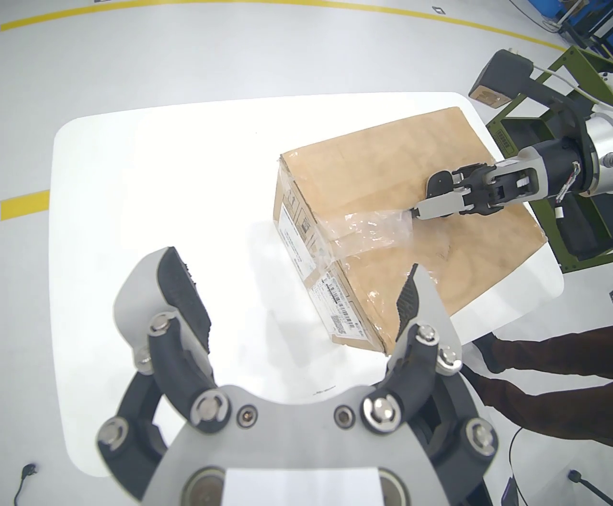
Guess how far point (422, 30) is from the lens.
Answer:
I'd estimate 76 in.
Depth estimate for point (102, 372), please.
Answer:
Its depth is about 12 in.
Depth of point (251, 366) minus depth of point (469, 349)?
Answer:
Close to -30 in.
